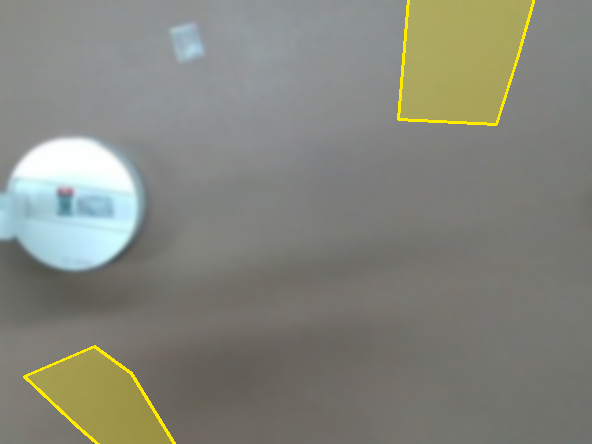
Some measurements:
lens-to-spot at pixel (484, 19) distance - 0.550 meters
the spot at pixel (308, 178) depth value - 0.555 meters
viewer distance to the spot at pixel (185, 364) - 0.569 meters
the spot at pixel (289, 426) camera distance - 0.586 meters
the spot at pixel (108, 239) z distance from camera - 0.517 meters
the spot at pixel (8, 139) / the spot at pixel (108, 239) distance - 0.136 meters
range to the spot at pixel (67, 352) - 0.558 meters
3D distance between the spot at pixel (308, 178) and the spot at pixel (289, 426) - 0.244 meters
